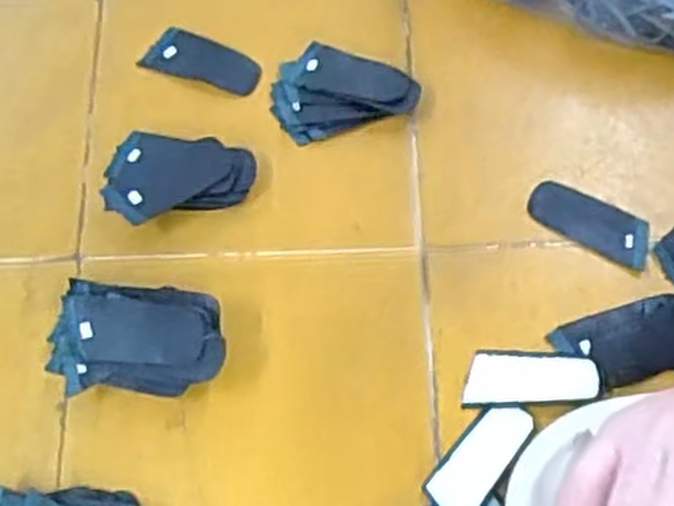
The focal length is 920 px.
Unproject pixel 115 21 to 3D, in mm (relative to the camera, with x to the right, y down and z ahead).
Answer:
(-142, -148, 589)

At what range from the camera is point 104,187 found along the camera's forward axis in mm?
533

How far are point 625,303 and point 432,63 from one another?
0.191 metres

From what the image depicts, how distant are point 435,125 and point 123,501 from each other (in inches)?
11.06

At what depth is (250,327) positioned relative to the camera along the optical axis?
51.9cm

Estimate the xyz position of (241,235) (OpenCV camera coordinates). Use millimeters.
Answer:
(-56, -10, 538)

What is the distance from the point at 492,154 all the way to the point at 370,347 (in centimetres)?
14.1

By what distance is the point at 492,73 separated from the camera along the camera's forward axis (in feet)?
1.898

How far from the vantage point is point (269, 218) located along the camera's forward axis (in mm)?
541

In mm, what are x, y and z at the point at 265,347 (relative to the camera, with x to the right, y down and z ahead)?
(-40, 53, 515)

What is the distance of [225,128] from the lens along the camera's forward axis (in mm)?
561

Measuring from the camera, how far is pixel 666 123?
0.563 meters

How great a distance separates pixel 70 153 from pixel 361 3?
0.208 metres

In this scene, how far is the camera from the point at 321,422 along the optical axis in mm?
495

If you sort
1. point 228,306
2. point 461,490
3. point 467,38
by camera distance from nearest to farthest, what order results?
1. point 461,490
2. point 228,306
3. point 467,38

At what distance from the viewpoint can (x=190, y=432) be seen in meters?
0.491

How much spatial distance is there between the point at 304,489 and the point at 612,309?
0.197m

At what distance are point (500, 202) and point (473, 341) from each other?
0.088 metres

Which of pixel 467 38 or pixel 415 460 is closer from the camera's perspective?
pixel 415 460

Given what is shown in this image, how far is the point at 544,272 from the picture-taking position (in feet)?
1.720

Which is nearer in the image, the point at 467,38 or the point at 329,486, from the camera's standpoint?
the point at 329,486

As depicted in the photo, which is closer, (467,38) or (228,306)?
(228,306)

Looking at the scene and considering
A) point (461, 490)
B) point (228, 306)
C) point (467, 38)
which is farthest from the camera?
point (467, 38)
